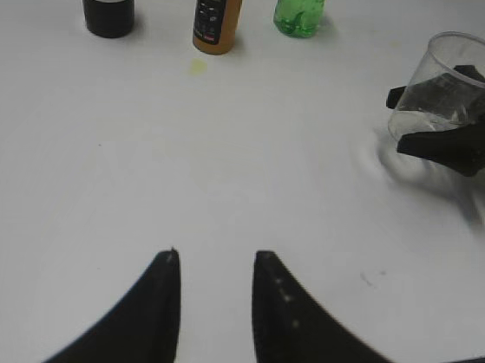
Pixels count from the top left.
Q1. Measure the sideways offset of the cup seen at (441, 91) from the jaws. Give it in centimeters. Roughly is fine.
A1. 19 centimeters right

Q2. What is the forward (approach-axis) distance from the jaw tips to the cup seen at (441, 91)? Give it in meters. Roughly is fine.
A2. 0.26 meters

